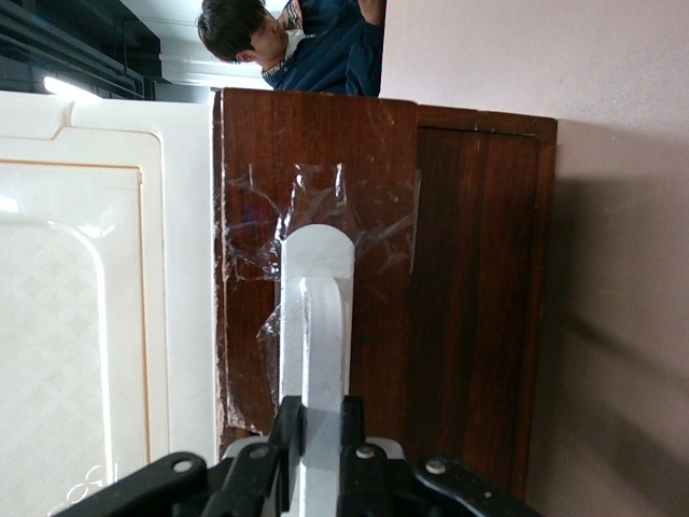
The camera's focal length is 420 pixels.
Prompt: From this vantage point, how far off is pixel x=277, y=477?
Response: The distance from the camera to pixel x=277, y=477 is 10.7 cm.

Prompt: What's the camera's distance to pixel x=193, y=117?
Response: Seen from the camera, pixel x=193, y=117 lies at a depth of 23.4 cm.

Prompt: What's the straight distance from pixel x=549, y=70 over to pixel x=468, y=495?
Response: In the real scene, pixel x=549, y=70 and pixel x=468, y=495 are separated by 27.3 cm, point to point.

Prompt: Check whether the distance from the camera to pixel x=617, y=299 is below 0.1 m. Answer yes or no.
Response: No

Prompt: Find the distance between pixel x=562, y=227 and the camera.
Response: In this image, the depth of pixel x=562, y=227 is roughly 26.0 cm.

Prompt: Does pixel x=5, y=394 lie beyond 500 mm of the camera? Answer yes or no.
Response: No

